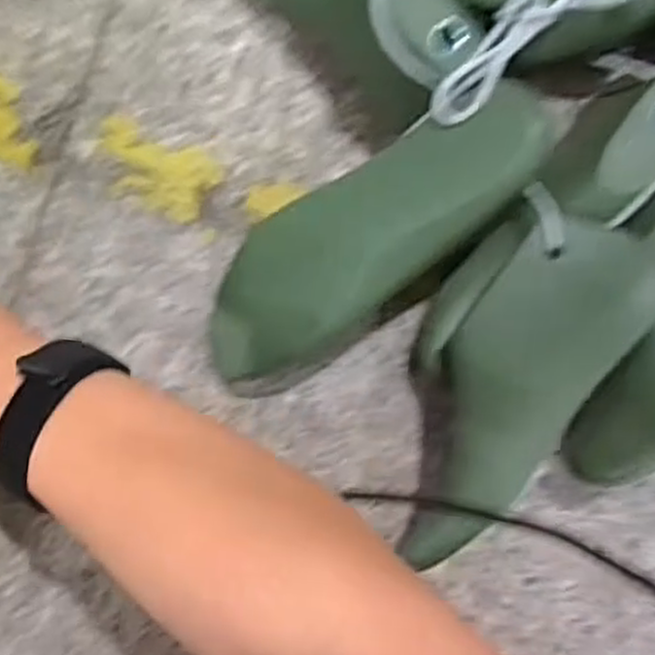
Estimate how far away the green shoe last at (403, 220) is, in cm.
40.6
